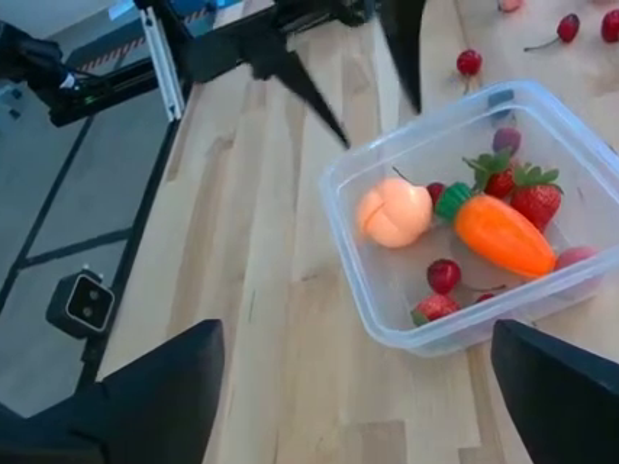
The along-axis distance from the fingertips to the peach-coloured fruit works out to 231 millimeters.
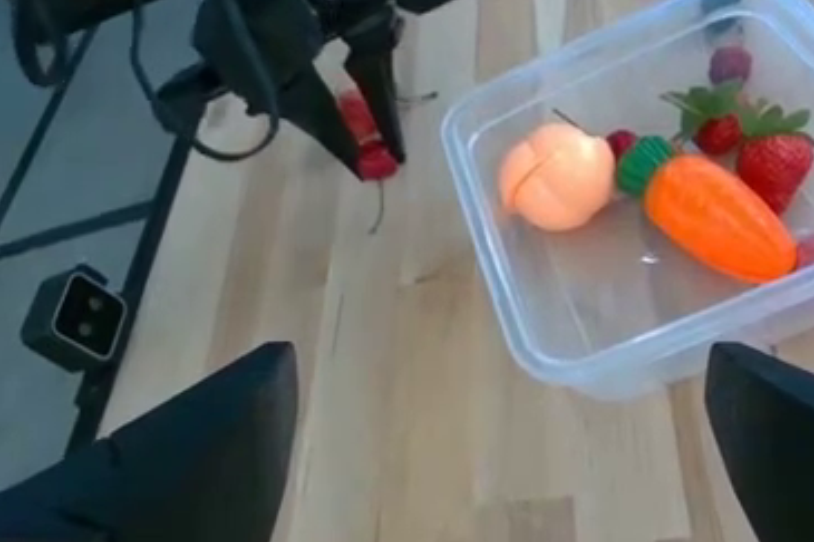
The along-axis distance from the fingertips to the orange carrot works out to 189 millimeters.
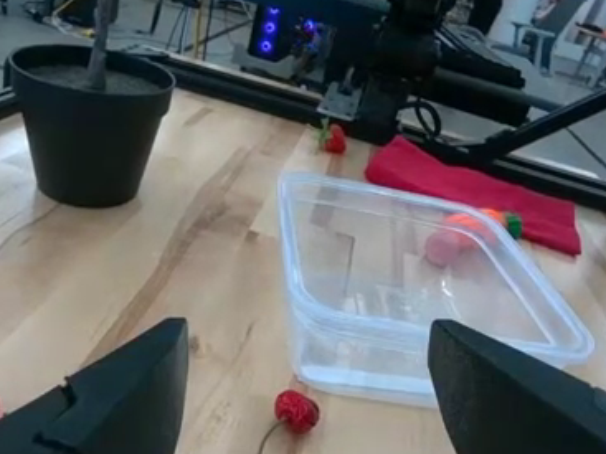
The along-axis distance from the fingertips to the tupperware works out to 267 millimeters.
